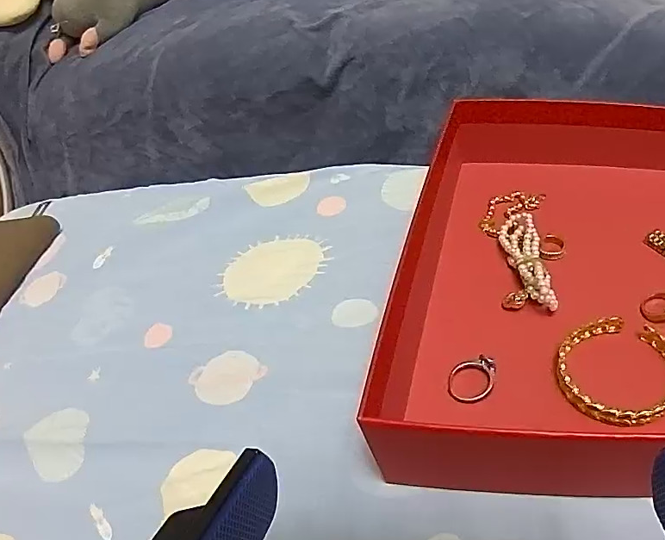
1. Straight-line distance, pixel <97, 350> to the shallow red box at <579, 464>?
Around 269 millimetres, point to point.
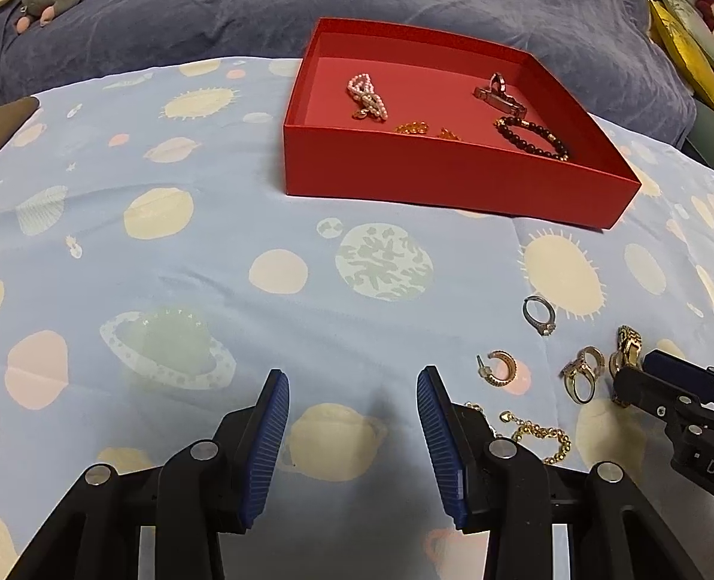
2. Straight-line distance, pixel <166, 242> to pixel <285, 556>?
Around 165 millimetres, point to point.
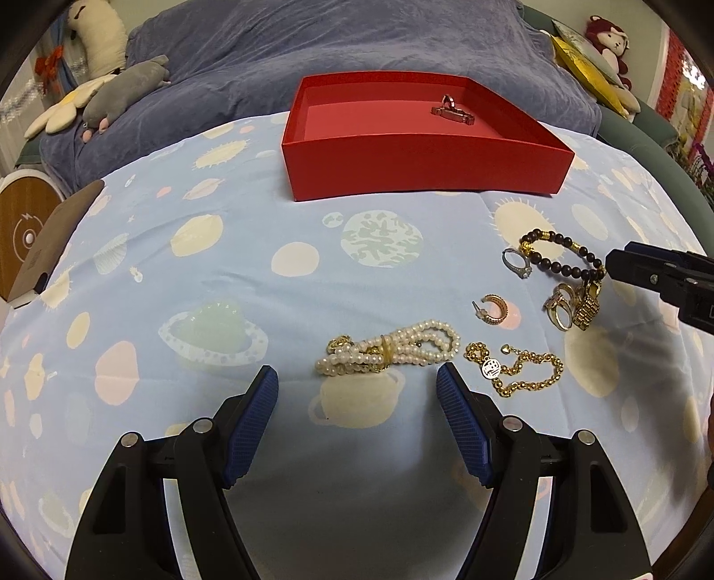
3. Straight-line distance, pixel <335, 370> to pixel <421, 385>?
Around 40 millimetres, point to point.
